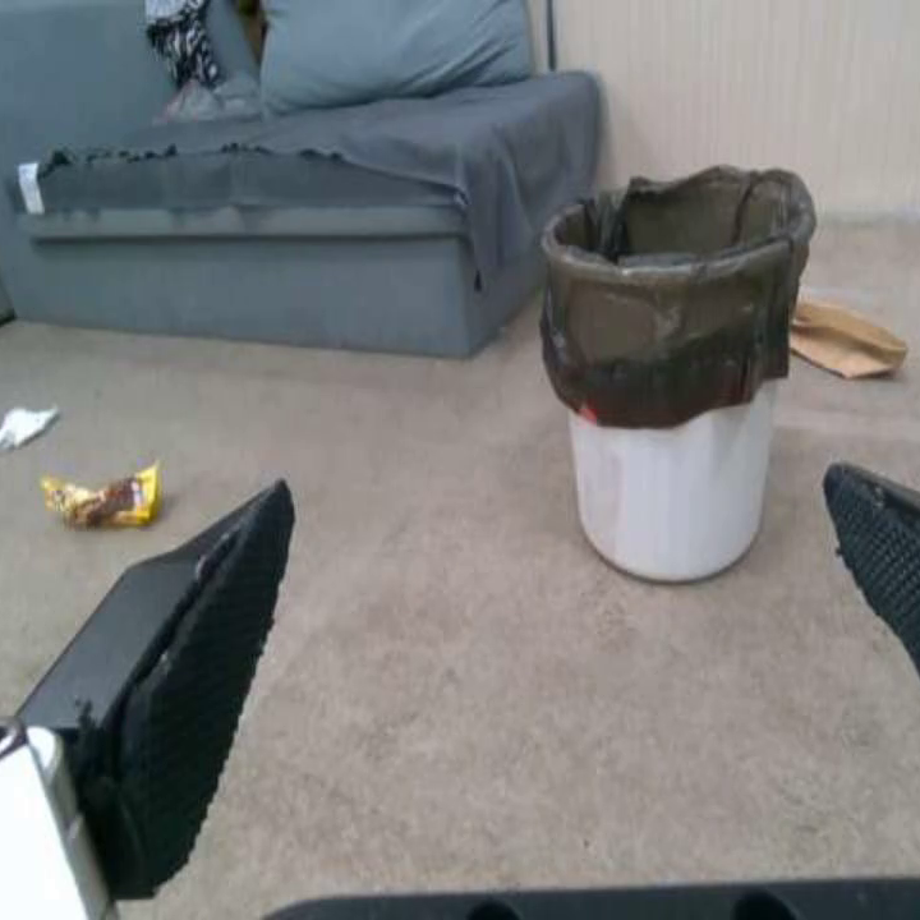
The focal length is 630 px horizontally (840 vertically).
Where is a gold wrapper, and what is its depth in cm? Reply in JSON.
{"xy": [104, 498], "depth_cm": 81.6}
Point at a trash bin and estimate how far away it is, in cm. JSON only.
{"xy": [671, 385], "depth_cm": 54.9}
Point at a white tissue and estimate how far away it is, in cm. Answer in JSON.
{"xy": [15, 432], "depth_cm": 108.7}
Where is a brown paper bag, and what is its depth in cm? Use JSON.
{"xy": [843, 339], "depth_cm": 97.9}
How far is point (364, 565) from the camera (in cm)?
70.3
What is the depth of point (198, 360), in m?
1.270
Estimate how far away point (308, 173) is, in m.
1.075
